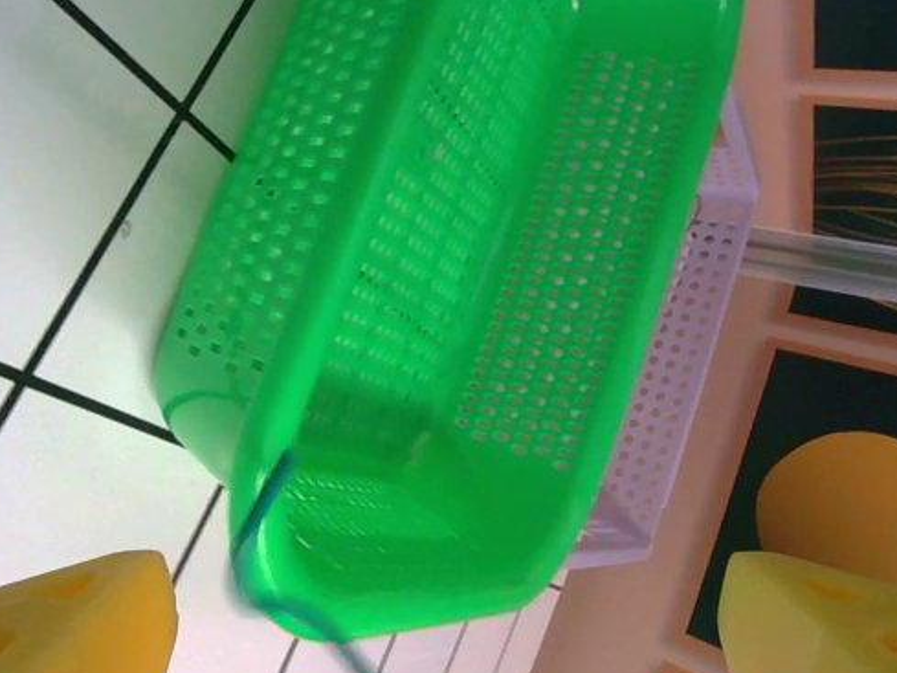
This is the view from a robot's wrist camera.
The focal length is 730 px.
[request] How far is the green basket at column 417, row 307 in front of your fingers, counting only the direction they point?
[reply] 0.272 meters
[request] Looking at the image, how far left or right of the fingertips is the green basket at column 417, row 307?
[reply] left: 0.013 meters
